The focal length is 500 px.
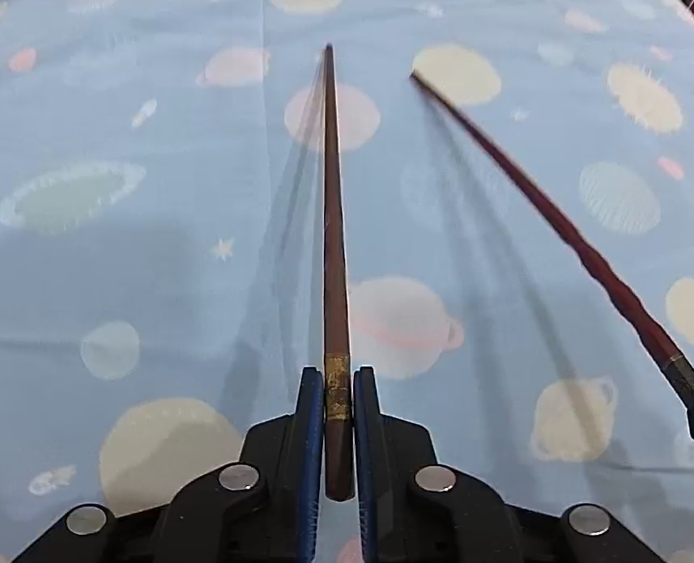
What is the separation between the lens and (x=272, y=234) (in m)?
0.201

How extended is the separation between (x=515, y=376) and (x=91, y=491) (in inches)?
6.28

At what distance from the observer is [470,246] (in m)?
0.205

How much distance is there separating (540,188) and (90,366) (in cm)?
21.2

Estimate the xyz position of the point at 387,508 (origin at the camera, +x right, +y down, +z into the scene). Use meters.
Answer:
(0.007, 0.038, 0.077)

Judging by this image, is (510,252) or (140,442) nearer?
(140,442)

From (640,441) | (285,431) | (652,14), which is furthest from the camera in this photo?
(652,14)

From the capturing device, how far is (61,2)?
0.281 m

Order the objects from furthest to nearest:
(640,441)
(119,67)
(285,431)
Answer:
(119,67) → (640,441) → (285,431)

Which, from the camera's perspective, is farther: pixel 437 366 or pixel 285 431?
pixel 437 366

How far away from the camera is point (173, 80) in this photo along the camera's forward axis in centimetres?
24.1

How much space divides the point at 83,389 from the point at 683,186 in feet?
1.036

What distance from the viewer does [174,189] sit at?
0.681 ft

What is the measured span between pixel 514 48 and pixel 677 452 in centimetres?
25.0

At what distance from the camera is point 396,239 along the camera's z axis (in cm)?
20.4

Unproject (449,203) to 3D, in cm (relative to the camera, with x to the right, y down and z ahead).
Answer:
(4.5, -3.4, 21.5)

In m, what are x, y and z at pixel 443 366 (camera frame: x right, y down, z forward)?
(0.035, 0.031, 0.179)

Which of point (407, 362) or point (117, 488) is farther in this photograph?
point (407, 362)

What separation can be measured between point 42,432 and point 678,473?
24.8 cm

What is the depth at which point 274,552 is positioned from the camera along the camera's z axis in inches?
2.74

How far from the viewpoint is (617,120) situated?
25.7 cm

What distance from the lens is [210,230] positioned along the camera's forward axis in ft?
0.654

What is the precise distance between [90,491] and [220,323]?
0.261ft
